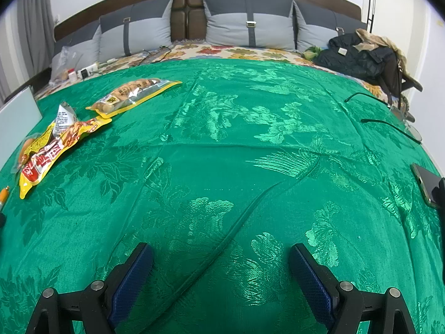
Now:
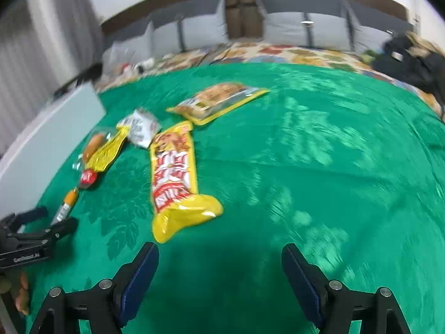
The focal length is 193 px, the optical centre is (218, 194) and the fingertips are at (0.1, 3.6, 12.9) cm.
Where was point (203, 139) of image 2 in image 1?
[109, 131]
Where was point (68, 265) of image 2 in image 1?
out of view
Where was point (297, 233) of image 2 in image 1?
[171, 205]
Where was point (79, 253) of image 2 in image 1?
[5, 244]
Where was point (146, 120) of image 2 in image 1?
[69, 113]
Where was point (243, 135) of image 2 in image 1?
[144, 123]
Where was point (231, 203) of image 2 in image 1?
[115, 183]
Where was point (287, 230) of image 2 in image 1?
[162, 203]
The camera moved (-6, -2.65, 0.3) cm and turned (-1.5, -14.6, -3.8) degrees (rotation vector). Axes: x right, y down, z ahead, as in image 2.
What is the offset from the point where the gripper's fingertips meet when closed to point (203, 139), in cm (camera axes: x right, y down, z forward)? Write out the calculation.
In image 1: (109, 131)
Lens distortion: too large to triangulate
Depth ≈ 23.3 cm
Right of the camera ≈ -1.8 cm
Down from the camera ≈ -6.8 cm
Offset = (right, down, depth) - fingertips = (-1.8, -6.8, 23.3) - (0.1, 3.6, 12.9) = (-1.9, -10.4, 10.4) cm
Between the fingers? no
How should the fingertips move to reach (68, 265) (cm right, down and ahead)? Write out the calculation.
In image 1: out of view, so can't triangulate
Depth ≈ 15.8 cm
Right of the camera ≈ -16.9 cm
Down from the camera ≈ 8.0 cm
Offset = (right, down, depth) - fingertips = (-16.9, 8.0, 15.8) - (0.1, 3.6, 12.9) = (-17.0, 4.4, 2.9) cm
Between the fingers? no
